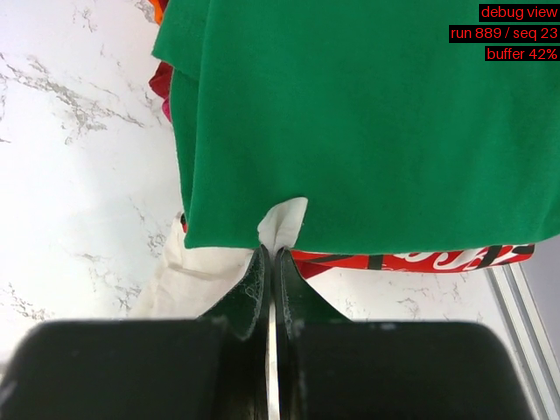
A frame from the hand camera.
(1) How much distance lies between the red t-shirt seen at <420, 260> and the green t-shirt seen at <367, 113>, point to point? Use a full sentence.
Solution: The Euclidean distance from the red t-shirt seen at <420, 260> to the green t-shirt seen at <367, 113> measures 10.6 cm.
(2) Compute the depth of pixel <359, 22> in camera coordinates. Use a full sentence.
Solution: The image puts pixel <359, 22> at a depth of 12.7 cm.
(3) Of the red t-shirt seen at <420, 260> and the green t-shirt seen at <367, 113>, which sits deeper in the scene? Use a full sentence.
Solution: In this photo, of the red t-shirt seen at <420, 260> and the green t-shirt seen at <367, 113>, the more distant one is the red t-shirt.
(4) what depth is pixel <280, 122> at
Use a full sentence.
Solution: Pixel <280, 122> is at a depth of 13.7 cm.
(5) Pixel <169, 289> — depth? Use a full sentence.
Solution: Seen from the camera, pixel <169, 289> lies at a depth of 25.7 cm.
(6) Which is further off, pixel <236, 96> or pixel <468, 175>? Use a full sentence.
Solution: In this photo, of pixel <236, 96> and pixel <468, 175>, the more distant one is pixel <468, 175>.
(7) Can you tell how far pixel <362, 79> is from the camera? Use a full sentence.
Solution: Along the camera's viewing axis, pixel <362, 79> is 13.6 cm out.
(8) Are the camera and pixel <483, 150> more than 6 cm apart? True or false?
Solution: True
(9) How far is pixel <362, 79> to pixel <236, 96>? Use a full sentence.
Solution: As the crow flies, pixel <362, 79> to pixel <236, 96> is 5.1 cm.
